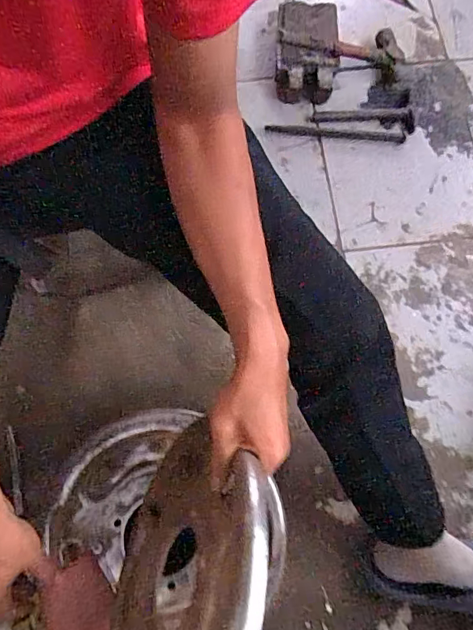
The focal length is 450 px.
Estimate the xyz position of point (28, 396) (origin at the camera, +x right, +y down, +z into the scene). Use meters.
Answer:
(-0.339, 0.133, 0.725)

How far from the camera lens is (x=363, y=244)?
2.756 feet

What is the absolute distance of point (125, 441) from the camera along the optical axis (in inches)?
23.01

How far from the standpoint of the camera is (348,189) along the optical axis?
2.844 feet

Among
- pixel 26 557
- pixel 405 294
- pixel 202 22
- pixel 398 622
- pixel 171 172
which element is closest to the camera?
pixel 202 22

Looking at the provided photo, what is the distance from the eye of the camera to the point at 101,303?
0.80m

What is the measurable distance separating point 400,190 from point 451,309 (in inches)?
9.70

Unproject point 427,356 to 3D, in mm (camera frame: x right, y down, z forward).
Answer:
(336, 74, 783)

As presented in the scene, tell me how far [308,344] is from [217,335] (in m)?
0.28

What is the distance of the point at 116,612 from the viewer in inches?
19.58

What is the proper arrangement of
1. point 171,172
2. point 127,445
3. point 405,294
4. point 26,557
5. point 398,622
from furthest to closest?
1. point 405,294
2. point 398,622
3. point 127,445
4. point 26,557
5. point 171,172

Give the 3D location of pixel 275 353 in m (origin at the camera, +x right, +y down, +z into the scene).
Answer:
(0.033, 0.033, 0.381)

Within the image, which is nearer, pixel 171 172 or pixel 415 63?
pixel 171 172

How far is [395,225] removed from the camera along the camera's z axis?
2.777 feet

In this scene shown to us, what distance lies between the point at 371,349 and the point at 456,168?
0.57 meters

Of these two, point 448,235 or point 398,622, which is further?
point 448,235

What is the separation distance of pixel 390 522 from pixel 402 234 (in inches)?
19.95

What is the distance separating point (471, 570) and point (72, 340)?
696mm

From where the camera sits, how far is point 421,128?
881mm

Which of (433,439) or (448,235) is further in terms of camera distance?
(448,235)

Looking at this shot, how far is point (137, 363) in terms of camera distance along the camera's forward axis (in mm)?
789

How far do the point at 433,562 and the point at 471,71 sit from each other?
0.93 metres

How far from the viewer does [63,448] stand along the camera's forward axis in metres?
0.72
